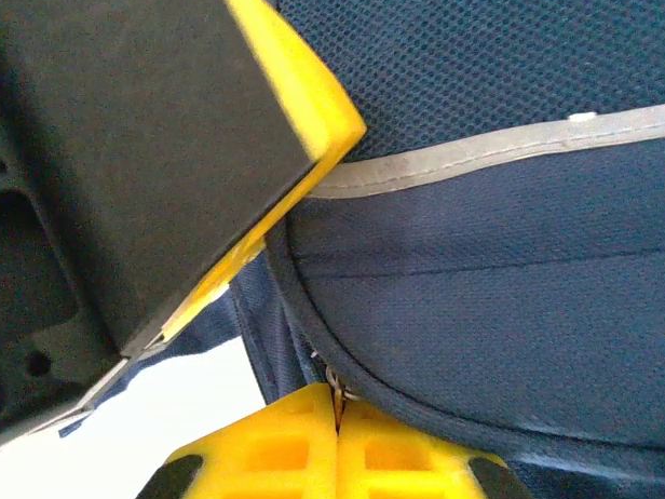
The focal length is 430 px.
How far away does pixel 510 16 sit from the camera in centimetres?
6.5

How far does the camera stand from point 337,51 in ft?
0.235

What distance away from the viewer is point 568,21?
6.3 centimetres

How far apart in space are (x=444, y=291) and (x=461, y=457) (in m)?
0.026

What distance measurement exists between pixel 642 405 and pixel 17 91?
0.099 meters

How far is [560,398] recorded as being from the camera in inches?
2.61

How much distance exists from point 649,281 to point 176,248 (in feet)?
0.229

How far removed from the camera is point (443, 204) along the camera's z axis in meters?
0.069

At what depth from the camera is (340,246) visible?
0.255ft

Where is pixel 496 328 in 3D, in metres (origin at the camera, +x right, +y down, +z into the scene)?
(0.027, 0.013, 0.070)

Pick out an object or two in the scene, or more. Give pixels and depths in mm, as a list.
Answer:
- bag [487,290]: 71 mm

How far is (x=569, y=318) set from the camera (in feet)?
0.220

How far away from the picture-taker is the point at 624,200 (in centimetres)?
6.2

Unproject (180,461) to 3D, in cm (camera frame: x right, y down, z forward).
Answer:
(-2.2, 3.1, 6.2)

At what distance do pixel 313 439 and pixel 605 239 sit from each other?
5.6 cm
